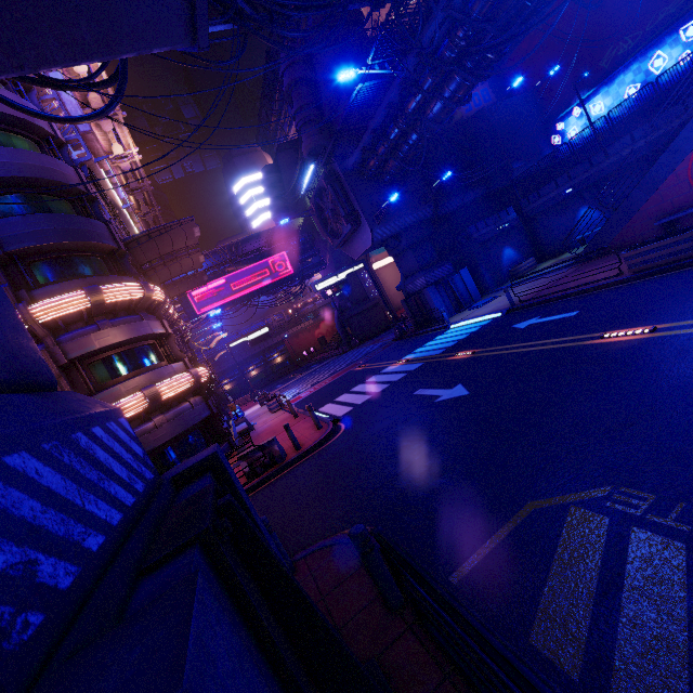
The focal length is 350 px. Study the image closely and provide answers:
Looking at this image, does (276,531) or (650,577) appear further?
(276,531)

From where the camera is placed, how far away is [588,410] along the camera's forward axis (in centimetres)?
636

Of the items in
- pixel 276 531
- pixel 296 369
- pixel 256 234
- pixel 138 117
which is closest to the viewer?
pixel 276 531

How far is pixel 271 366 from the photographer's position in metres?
63.1

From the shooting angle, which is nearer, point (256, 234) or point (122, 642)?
point (122, 642)

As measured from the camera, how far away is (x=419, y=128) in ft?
62.6

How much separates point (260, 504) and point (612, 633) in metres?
8.70

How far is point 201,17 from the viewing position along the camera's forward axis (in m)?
4.15

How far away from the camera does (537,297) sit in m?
16.6

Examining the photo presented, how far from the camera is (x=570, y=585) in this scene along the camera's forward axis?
3.63 m

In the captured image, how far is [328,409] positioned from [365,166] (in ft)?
53.9

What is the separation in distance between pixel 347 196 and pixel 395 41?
36.3 feet

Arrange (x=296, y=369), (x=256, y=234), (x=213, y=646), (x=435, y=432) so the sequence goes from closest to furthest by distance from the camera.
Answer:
(x=213, y=646)
(x=435, y=432)
(x=256, y=234)
(x=296, y=369)

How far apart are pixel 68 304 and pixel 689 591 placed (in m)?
17.8

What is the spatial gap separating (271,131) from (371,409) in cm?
7689

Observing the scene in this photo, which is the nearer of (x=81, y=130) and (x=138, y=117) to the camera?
(x=81, y=130)

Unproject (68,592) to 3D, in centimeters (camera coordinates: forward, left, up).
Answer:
(167, 134, -119)

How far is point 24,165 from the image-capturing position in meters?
14.5

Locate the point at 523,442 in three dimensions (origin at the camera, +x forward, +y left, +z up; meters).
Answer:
(6.45, -3.29, -1.78)

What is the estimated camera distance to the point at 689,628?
2.84m

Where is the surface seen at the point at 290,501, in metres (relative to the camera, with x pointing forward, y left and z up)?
(9.10, 1.46, -4.08)

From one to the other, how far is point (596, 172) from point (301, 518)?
27.5 metres

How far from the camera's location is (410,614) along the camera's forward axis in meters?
4.00
